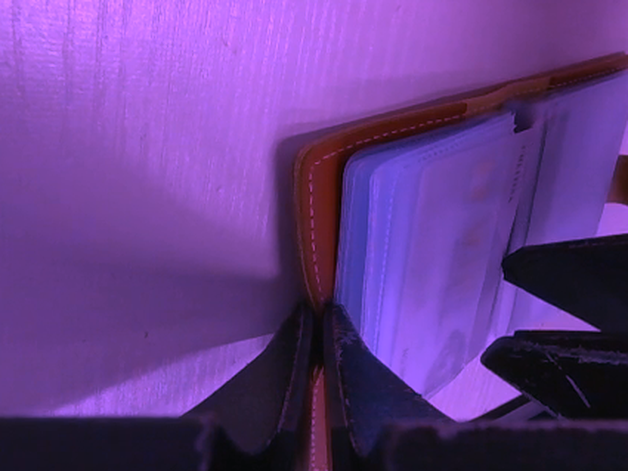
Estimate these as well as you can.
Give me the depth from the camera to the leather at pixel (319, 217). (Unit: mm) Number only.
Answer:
128
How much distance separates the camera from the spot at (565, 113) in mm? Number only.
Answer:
171
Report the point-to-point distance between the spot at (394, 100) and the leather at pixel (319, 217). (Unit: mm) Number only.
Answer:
35
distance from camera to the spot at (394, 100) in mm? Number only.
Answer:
138
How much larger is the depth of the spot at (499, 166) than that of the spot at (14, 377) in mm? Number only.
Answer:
55
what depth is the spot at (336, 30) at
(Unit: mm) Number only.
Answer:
118
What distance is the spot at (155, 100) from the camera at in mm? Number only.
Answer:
99
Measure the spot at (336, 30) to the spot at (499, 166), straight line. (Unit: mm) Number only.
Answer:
65
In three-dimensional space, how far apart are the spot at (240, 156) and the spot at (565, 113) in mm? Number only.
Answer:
107
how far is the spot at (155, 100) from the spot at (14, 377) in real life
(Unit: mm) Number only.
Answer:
55
